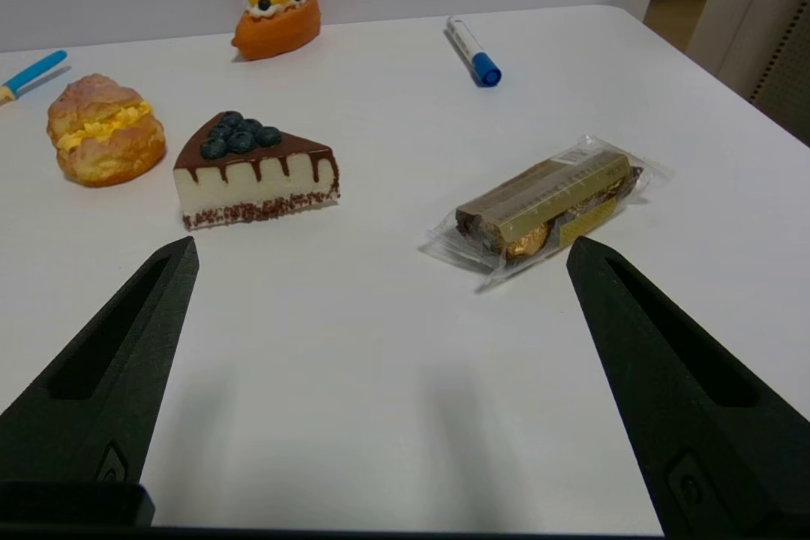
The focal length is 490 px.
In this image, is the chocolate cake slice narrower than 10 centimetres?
Yes
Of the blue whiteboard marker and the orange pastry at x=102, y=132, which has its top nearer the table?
It's the blue whiteboard marker.
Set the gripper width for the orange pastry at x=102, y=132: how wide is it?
Around 7.3 centimetres across.
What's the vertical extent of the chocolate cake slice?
It's 4.6 centimetres tall.
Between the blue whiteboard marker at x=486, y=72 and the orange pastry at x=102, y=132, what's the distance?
approx 30.5 centimetres
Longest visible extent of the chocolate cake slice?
9.2 centimetres.
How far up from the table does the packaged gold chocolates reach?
It stands 3.7 centimetres high.
